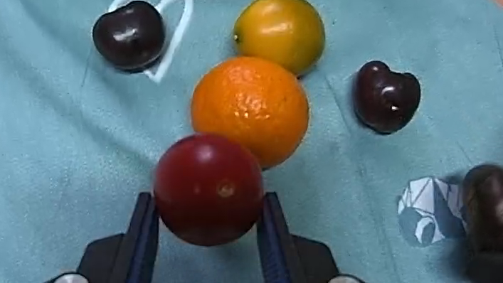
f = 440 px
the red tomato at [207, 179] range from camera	105 millimetres
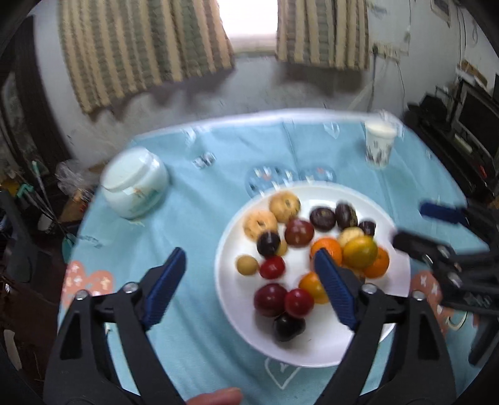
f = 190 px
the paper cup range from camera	285 millimetres
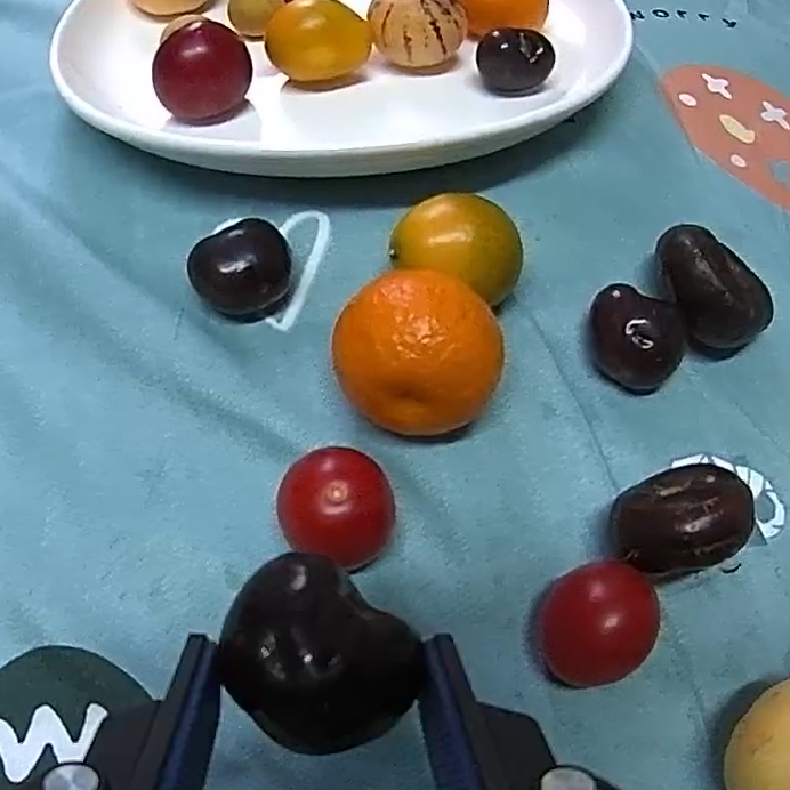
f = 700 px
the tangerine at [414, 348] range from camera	171 millimetres
